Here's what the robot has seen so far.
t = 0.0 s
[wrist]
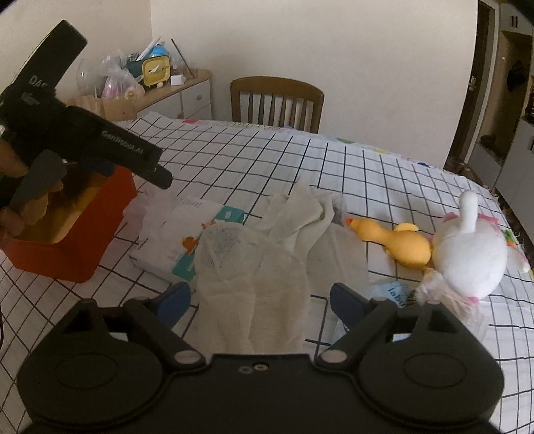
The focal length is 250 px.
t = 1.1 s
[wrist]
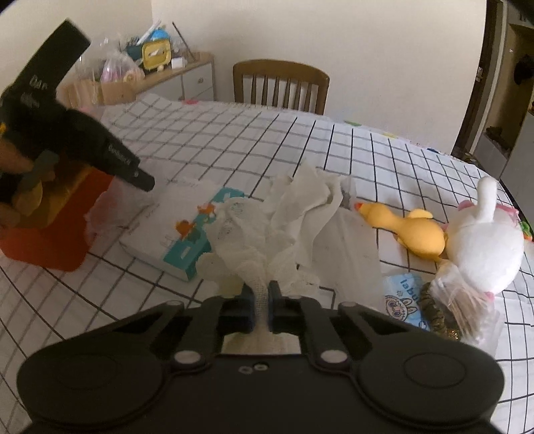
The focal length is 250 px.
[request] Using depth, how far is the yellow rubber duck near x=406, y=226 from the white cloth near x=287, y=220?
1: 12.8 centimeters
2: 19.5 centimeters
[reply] 1: 12.8 centimeters
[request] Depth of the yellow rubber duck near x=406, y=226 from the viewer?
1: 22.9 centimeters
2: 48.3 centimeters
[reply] 1: 22.9 centimeters
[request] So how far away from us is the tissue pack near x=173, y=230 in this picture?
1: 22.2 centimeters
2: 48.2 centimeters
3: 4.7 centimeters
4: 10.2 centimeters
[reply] 1: 22.2 centimeters
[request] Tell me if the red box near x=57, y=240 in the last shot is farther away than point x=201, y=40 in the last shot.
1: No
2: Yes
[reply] 1: No
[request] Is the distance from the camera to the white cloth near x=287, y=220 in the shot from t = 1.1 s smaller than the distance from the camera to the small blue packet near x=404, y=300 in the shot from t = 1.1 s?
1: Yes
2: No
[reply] 2: No
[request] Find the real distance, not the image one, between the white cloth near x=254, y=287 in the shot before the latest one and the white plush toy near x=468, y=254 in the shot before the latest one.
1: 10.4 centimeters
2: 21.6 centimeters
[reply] 2: 21.6 centimeters
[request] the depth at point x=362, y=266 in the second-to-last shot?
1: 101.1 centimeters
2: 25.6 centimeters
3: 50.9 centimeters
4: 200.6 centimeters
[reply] 2: 25.6 centimeters
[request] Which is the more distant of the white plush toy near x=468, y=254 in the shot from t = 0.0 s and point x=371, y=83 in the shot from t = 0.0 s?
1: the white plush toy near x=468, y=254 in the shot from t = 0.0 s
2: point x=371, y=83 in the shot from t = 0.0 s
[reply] 2: point x=371, y=83 in the shot from t = 0.0 s
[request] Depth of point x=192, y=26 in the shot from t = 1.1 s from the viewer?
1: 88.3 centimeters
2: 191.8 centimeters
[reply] 1: 88.3 centimeters
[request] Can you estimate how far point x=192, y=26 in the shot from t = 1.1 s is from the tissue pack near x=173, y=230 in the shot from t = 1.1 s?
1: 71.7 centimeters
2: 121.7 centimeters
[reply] 2: 121.7 centimeters
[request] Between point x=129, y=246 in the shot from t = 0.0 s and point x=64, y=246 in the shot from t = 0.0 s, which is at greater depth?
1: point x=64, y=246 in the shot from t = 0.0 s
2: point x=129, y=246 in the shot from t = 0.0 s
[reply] 2: point x=129, y=246 in the shot from t = 0.0 s
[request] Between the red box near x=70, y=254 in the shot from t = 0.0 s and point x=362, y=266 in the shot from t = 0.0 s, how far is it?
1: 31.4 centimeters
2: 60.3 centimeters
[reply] 1: 31.4 centimeters
